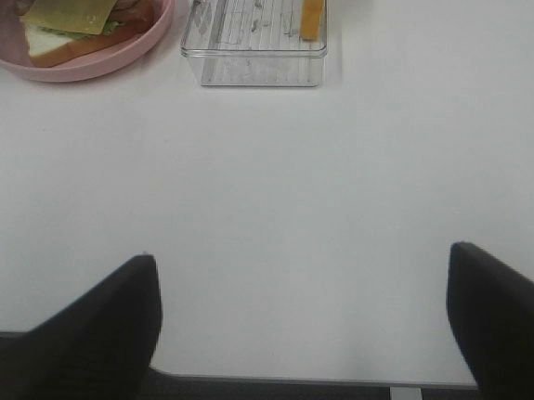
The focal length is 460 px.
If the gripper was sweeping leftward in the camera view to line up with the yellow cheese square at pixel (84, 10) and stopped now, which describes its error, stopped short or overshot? stopped short
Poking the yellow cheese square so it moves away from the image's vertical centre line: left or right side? right
